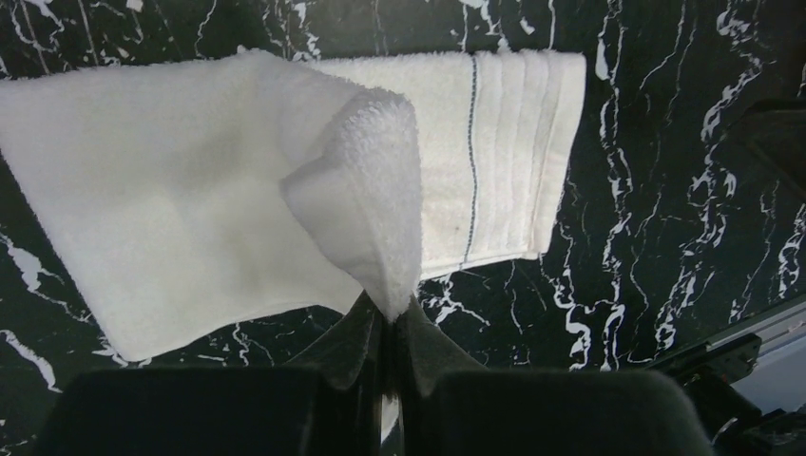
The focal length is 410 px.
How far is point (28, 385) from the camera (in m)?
0.26
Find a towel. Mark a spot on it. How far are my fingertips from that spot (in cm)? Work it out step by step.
Where the fingertips would meet: pixel (390, 283), depth ≈ 14.9 cm
Towel: pixel (166, 156), depth ≈ 20.6 cm
Forward = object depth - fingertip depth = 20.6 - 14.9 = 5.7 cm
Right of the fingertips ≈ -11.4 cm
Down from the fingertips ≈ -5.7 cm
Distance = √(forward² + right² + down²) = √(5.7² + (-11.4)² + (-5.7)²) = 14.0 cm
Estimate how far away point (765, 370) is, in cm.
54.1
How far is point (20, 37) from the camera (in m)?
0.18
